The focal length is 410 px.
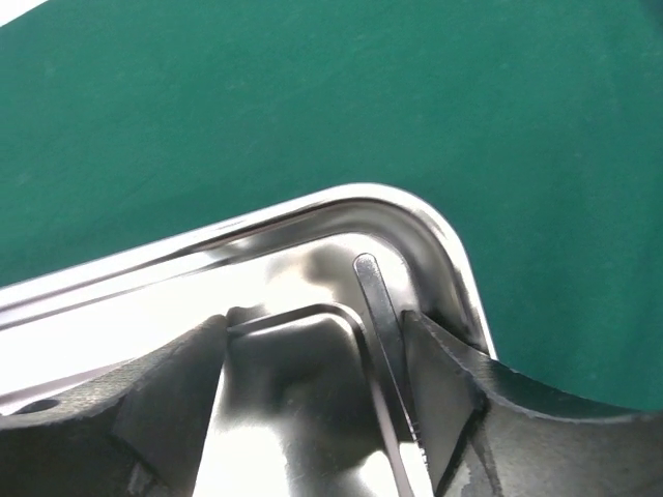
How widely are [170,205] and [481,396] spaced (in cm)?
12.6

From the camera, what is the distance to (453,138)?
148 mm

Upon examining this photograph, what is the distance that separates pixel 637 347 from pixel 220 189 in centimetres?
16.1

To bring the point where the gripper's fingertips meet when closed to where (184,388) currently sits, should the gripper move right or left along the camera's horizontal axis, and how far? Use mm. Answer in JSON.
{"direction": "left", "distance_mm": 32}

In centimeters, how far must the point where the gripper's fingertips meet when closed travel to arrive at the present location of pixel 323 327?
1.1

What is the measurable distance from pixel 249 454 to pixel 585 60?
0.609ft

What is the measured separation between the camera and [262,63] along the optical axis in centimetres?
15.2

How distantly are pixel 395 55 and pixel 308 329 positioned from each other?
0.106m

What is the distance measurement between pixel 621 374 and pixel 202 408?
143mm

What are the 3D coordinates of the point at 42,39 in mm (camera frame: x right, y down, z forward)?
(-116, -83, 156)

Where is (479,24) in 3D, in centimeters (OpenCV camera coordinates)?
(5.2, -8.5, 14.9)

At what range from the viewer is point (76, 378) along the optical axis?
0.145m

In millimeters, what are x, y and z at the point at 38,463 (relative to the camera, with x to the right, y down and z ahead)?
(-41, 29, 54)

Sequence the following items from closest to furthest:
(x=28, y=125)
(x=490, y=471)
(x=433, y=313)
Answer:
1. (x=490, y=471)
2. (x=433, y=313)
3. (x=28, y=125)

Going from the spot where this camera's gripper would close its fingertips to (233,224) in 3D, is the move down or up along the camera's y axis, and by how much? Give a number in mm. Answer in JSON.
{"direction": "up", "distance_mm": 34}

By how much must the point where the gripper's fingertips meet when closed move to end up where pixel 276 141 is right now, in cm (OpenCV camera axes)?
(-1.5, -6.6, 0.3)

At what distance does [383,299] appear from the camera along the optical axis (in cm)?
13.5

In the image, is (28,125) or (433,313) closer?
(433,313)

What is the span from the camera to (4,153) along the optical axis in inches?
6.12

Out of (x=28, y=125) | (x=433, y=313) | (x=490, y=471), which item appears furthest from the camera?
(x=28, y=125)

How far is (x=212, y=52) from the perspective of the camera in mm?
153

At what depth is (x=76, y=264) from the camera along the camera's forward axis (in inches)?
6.04

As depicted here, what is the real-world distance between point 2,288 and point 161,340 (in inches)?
2.34

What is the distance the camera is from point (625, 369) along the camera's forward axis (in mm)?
141

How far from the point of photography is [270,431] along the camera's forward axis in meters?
0.139

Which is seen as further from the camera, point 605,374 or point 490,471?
point 605,374

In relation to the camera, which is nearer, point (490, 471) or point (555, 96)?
point (490, 471)
